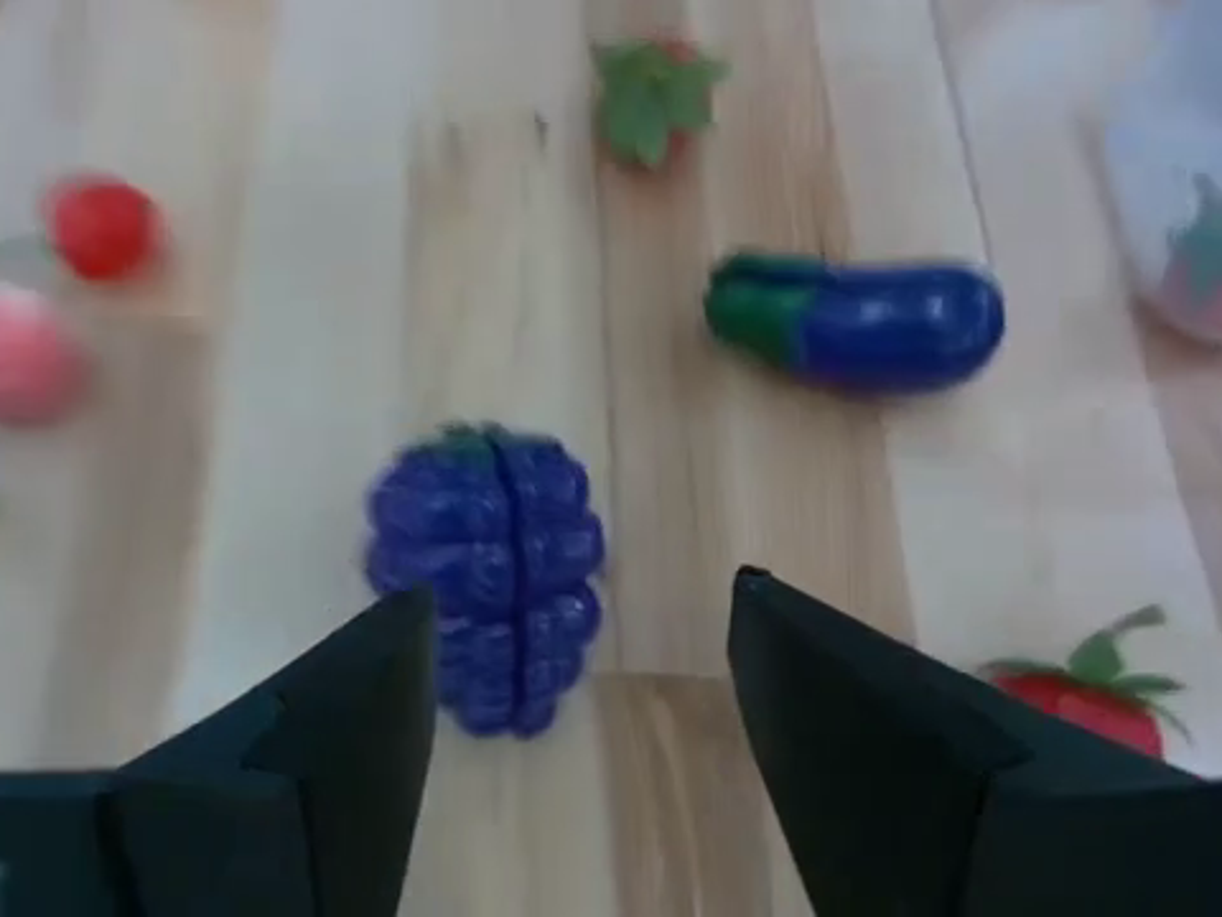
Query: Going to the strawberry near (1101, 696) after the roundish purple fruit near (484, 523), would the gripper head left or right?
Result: right
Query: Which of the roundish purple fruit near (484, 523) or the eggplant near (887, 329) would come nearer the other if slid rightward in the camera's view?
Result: the roundish purple fruit
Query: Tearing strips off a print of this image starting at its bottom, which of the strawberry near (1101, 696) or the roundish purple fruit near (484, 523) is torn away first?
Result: the strawberry
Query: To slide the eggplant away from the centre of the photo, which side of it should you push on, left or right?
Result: left
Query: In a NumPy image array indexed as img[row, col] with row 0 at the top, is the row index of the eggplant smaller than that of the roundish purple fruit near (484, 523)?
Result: yes
